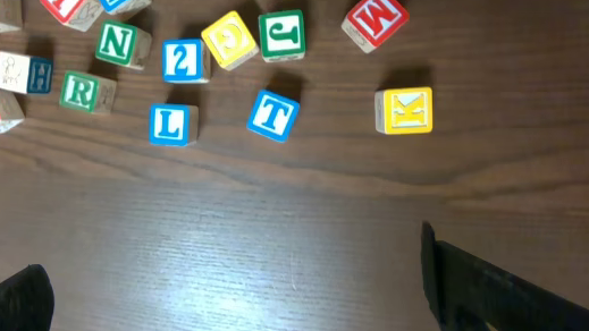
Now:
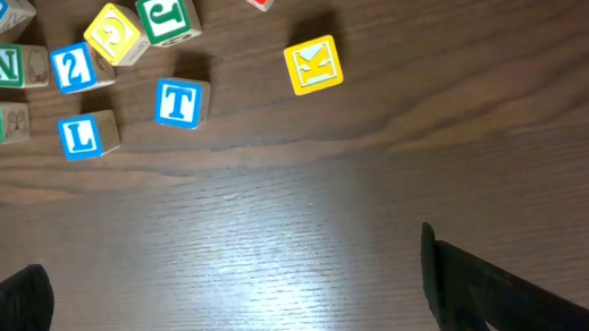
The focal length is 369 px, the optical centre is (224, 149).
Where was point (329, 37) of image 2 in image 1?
[428, 90]
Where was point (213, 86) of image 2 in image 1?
[302, 108]
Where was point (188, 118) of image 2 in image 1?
[279, 131]
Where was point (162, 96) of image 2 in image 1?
[260, 105]
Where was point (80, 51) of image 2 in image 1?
[193, 46]
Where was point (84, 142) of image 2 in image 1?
[171, 130]
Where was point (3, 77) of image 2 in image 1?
[111, 53]
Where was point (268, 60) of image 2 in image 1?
[357, 96]
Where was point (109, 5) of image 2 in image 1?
[233, 12]
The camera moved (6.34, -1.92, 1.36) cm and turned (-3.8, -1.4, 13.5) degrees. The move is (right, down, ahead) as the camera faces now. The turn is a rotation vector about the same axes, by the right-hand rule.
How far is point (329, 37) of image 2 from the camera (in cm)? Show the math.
In image 1: (428, 90)
Lens distortion: small
Corrected for the turn = (428, 90) rotated by (3.8, 1.4, -13.5) degrees = (420, 15)
Shift in x = 420 - 329 = 91 px
Pixels from centre = 420 - 224 = 196 px
Depth = (focal length * move right - pixels from centre * move ahead) / shift = (369 * 6.34 - 196 * 1.36) / 91 = (2339.46 - 266.56) / 91 = 2072.9 / 91 = 22.8 cm
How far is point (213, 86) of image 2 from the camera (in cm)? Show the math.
In image 1: (302, 108)
Lens distortion: small
Corrected for the turn = (302, 108) rotated by (3.8, 1.4, -13.5) degrees = (297, 64)
Shift in x = 297 - 213 = 84 px
Pixels from centre = 297 - 224 = 73 px
Depth = (focal length * move right - pixels from centre * move ahead) / shift = (369 * 6.34 - 73 * 1.36) / 84 = (2339.46 - 99.28) / 84 = 2240.18 / 84 = 26.7 cm
